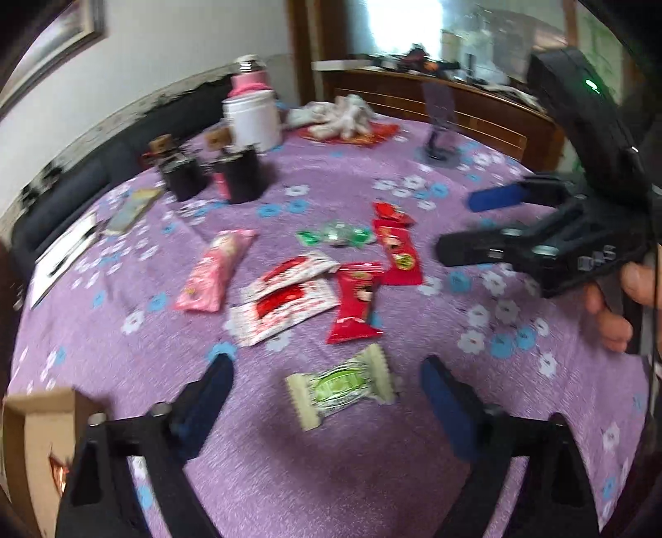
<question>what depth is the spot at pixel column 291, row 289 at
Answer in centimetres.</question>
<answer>Approximately 18.1 cm.</answer>
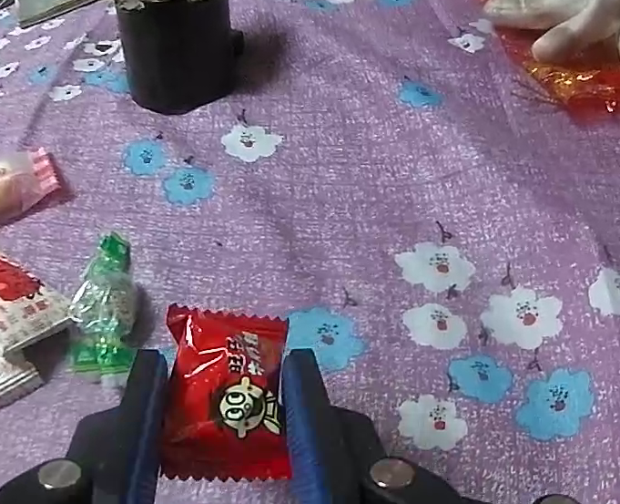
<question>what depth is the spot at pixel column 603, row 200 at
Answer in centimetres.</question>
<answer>Approximately 20.6 cm.</answer>
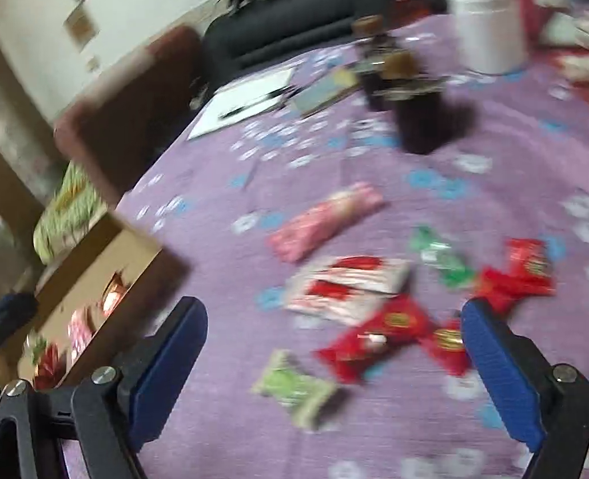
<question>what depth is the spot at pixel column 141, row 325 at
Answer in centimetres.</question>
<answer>Approximately 33.3 cm.</answer>
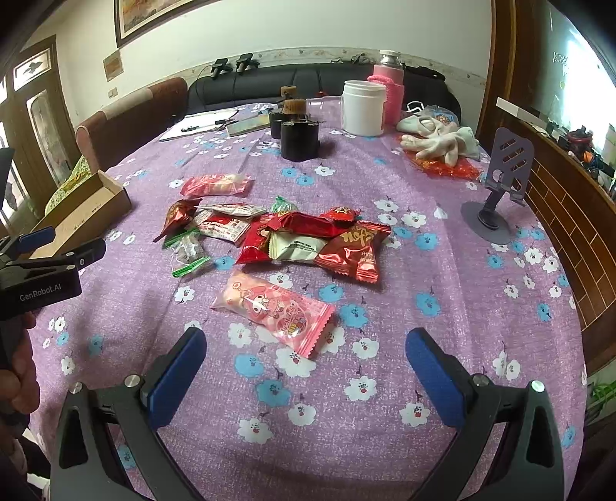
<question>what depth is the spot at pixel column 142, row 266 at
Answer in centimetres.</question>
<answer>Approximately 21.4 cm.</answer>
